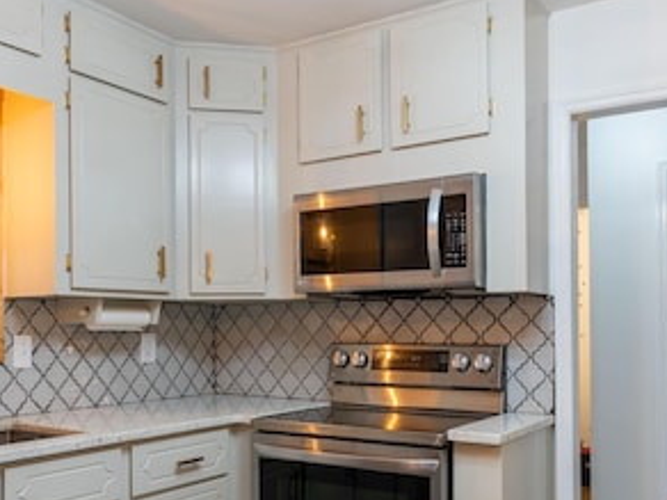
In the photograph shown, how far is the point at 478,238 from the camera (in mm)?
2550

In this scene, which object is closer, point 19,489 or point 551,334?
point 19,489

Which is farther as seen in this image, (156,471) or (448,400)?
(448,400)

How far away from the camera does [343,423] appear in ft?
8.51

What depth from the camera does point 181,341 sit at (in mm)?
3369

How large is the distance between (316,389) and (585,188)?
1.85 m

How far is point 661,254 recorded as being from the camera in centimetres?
371

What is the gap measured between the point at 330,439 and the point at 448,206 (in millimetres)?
892

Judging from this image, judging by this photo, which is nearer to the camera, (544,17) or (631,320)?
(544,17)

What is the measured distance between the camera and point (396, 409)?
293cm

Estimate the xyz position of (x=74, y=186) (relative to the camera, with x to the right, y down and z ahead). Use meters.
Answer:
(-0.91, -0.22, 2.59)

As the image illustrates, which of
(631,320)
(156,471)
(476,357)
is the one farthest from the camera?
(631,320)

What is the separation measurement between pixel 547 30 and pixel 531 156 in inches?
21.3

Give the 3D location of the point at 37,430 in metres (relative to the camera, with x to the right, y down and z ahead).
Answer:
(-0.99, 0.60, 2.36)

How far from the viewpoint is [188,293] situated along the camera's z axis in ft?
9.72

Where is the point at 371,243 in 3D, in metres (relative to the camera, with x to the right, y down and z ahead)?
(0.13, -0.02, 2.74)

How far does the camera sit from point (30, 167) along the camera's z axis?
2.58 m

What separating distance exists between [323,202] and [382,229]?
282 millimetres

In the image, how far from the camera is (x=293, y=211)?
306cm

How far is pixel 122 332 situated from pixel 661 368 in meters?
2.55

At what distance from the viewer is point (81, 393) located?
2845mm

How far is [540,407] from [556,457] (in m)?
0.19

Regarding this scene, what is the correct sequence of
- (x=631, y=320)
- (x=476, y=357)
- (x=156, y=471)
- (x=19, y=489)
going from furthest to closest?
(x=631, y=320) → (x=476, y=357) → (x=156, y=471) → (x=19, y=489)
